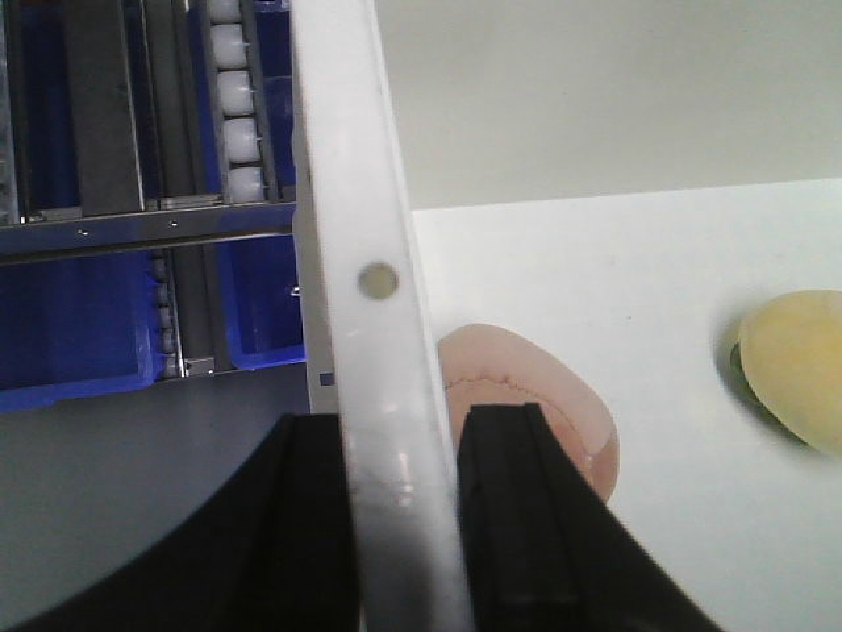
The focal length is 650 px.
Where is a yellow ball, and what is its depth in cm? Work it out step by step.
Position in the image: (791, 339)
Opposite edges: (790, 294), (790, 428)
Size in the image = 428 − 294 = 134 px
Actual size ≈ 7.1 cm
Distance = focal length × actual size ÷ size in the image = 650 × 7.1 ÷ 134 = 34.4 cm
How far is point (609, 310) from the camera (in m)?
0.352
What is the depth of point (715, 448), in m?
0.340
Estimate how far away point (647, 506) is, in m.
0.326
